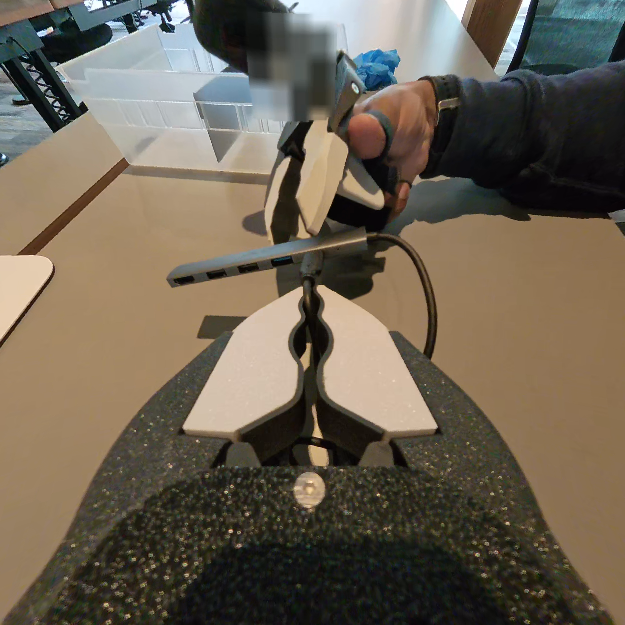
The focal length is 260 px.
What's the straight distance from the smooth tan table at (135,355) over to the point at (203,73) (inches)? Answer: Approximately 10.8 in.
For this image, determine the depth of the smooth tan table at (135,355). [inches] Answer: The camera is 7.9 in from the smooth tan table at (135,355).
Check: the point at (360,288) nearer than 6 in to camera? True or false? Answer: False
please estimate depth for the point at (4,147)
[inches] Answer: 82.1 in, roughly.
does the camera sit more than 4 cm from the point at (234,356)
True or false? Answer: True
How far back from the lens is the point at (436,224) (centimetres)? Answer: It's about 27.8 cm away.
